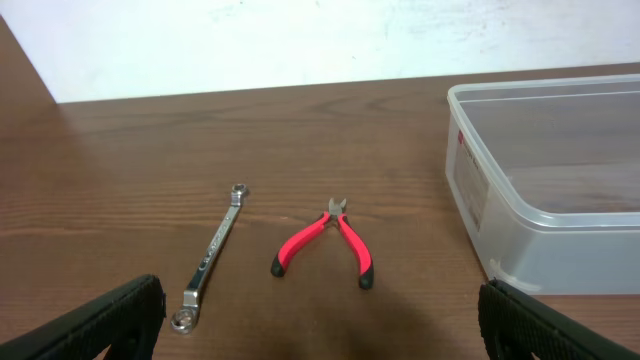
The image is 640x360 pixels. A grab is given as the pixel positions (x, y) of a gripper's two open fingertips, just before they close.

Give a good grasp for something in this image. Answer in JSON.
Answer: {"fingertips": [[296, 228], [313, 257]]}

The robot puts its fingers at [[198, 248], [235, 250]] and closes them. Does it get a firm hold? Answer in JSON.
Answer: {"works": true}

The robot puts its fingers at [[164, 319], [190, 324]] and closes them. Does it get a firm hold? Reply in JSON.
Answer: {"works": false, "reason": "slips"}

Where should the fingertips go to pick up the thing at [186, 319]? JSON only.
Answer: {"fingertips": [[202, 246], [233, 248]]}

